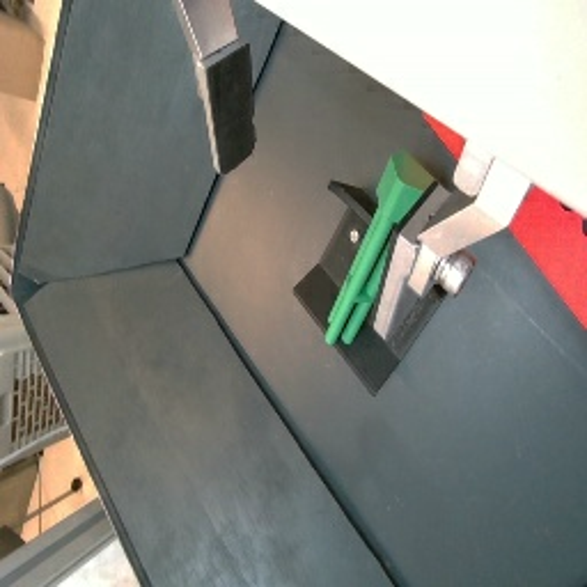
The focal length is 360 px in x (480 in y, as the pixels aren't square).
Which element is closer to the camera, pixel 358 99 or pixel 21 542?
pixel 358 99

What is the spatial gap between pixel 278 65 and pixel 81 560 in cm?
51.1

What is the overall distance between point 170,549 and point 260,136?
0.38 m

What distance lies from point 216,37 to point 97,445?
0.43 metres

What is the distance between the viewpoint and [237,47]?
13.9 centimetres

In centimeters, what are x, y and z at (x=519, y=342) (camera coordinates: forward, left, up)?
(31.4, -20.6, -3.3)

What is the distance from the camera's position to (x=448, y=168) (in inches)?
13.12

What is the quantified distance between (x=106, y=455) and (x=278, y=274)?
27.0 cm

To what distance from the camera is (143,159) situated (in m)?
0.46

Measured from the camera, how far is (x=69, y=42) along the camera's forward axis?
0.40 m

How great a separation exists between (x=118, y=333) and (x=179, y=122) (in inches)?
9.07

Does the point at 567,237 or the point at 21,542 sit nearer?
the point at 567,237

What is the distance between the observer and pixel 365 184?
37.6 cm

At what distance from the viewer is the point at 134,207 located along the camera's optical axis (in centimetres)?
48.5

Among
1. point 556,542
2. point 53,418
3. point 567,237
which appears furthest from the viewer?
point 53,418

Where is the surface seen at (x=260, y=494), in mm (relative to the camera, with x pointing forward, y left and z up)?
(419, 31, -177)

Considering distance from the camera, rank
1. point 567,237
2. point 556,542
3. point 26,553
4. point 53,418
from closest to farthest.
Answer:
point 567,237
point 556,542
point 26,553
point 53,418

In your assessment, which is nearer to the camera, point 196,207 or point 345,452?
point 345,452

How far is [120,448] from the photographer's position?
1.441 feet

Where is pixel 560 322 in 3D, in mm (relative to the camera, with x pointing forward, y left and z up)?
(298, -230, -18)

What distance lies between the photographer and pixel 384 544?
0.40m

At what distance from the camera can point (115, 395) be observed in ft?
1.52

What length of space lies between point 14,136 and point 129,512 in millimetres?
2637
